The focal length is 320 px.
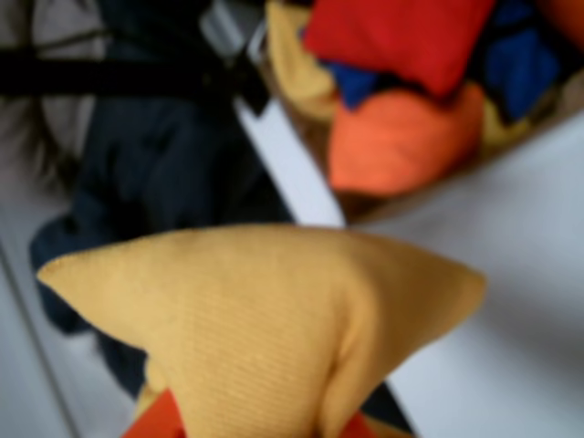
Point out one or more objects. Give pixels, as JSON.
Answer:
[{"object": "bag", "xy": [265, 319]}]

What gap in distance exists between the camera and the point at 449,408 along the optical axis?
1.083 feet

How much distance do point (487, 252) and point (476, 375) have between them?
12.9cm

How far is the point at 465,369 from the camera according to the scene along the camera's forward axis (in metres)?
0.30

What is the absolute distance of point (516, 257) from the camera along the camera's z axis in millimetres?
239

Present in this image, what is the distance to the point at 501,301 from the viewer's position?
0.26 metres

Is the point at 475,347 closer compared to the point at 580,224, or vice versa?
the point at 580,224

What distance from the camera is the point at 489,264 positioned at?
0.25 metres

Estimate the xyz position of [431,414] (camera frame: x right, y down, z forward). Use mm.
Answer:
(156, 213, 352)

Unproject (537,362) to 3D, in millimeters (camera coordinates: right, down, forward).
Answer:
(201, 114, 256)

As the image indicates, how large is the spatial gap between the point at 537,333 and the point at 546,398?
0.203 feet

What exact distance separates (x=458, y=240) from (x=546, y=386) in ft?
0.46

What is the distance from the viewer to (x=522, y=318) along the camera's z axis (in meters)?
0.25

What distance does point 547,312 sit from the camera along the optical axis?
9.40 inches

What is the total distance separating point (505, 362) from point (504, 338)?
0.083 ft

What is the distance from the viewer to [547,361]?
0.25m
